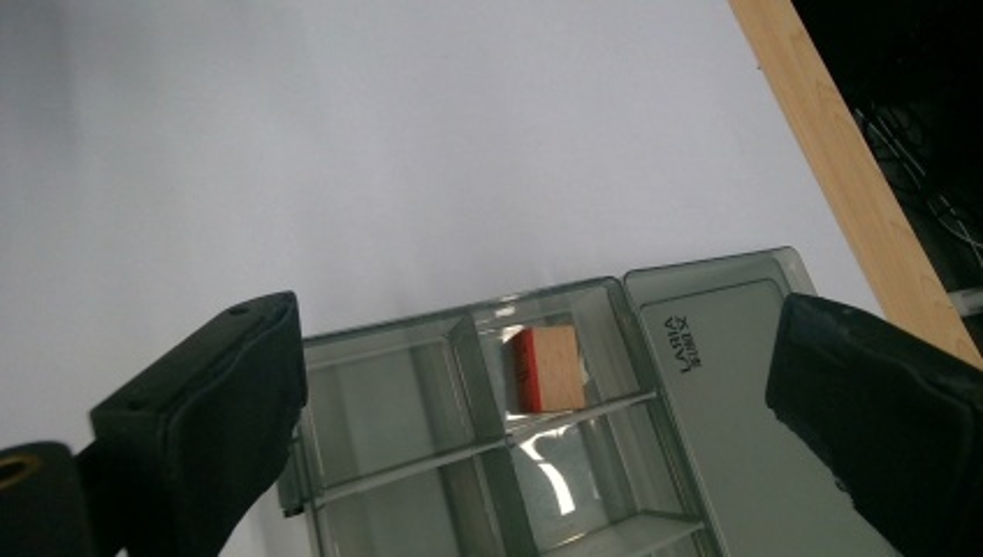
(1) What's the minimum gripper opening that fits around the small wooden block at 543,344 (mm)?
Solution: I'd say 26 millimetres.
